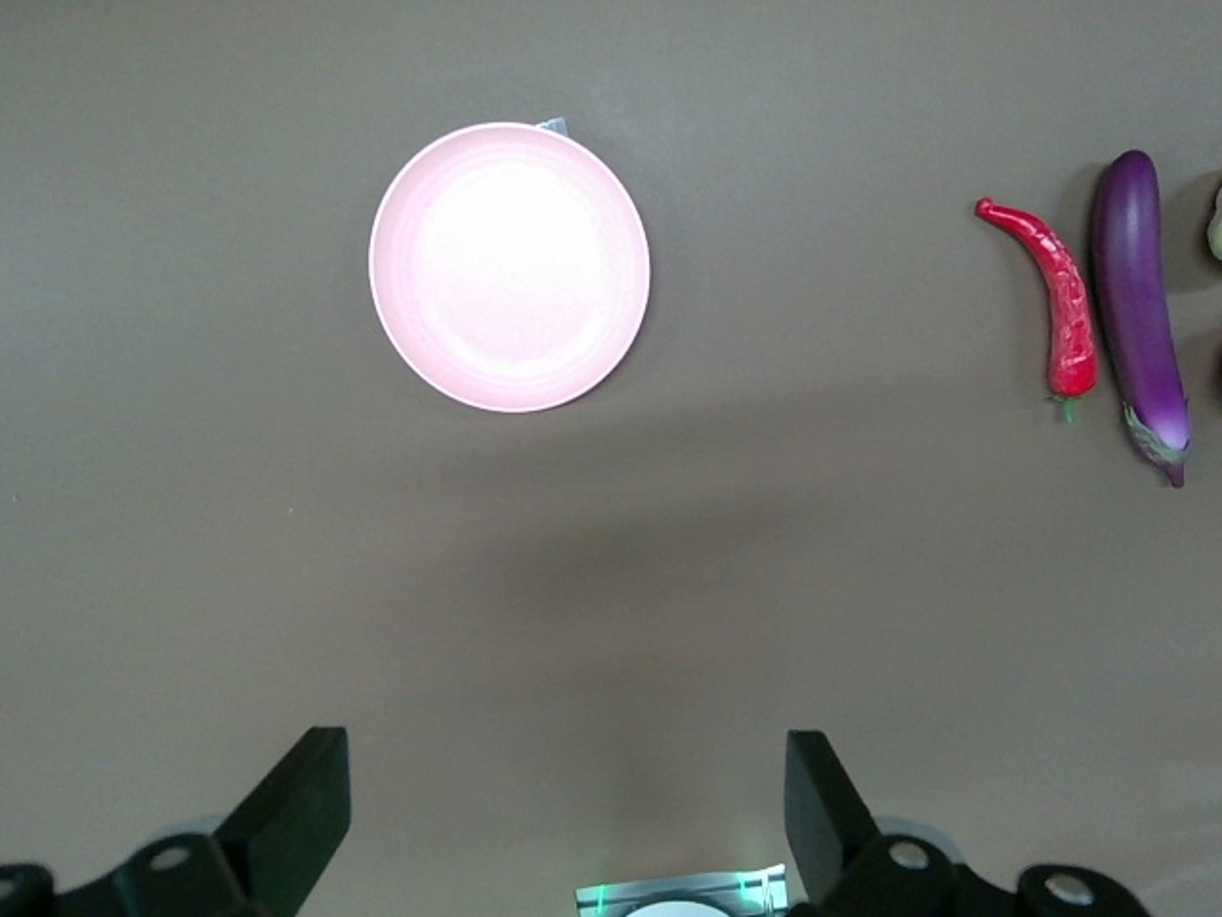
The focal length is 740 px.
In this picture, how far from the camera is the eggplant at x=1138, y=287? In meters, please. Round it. 0.52 m
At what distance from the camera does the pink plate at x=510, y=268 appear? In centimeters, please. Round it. 54 cm
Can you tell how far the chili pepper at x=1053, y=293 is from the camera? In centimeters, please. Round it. 53 cm
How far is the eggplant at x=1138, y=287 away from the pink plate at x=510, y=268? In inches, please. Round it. 18 in
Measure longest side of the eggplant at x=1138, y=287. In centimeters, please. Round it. 23 cm
